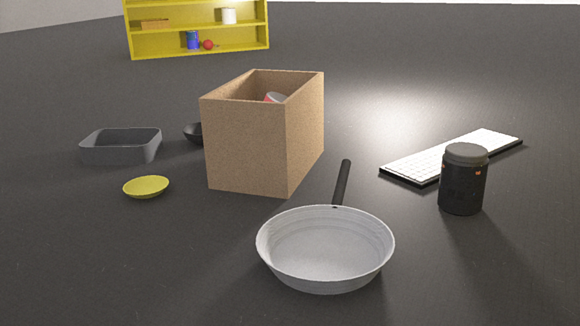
In the actual world, the jar @ column 463, row 178 is how far from the bowl @ column 145, row 186? Tell me briefly.
=> Around 71.2cm.
How much more depth does the keyboard @ column 429, row 159 have than the jar @ column 463, row 178? Answer in a sentence.
=> It's 26.5cm farther away.
Need depth of the bin @ column 121, row 152 from the camera. Tell me briefly.
=> Looks like 123.6cm.
How far from the camera would you say point column 133, row 170 is? Tell me briefly.
=> Looks like 121.6cm.
Is point column 276, row 244 in front of the bowl @ column 145, row 186, as seen from the camera?
=> yes
Please report the distance between the lens and point column 296, row 204. Tell me briefly.
=> 102.1cm or so.
Looking at this photo, what's the depth of point column 300, row 52? Tell me briefly.
=> Estimated at 266.7cm.
